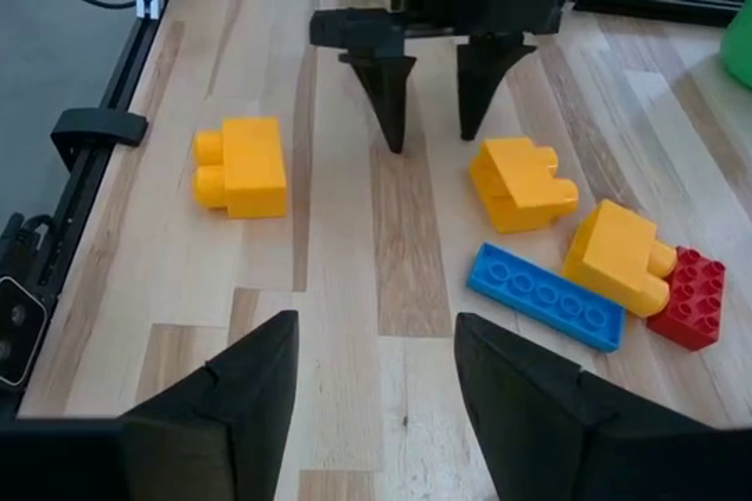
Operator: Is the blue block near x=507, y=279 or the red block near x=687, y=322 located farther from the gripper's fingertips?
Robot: red block
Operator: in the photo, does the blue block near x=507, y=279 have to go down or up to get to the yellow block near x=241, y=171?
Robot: up
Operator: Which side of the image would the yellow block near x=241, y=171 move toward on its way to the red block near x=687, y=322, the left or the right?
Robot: right
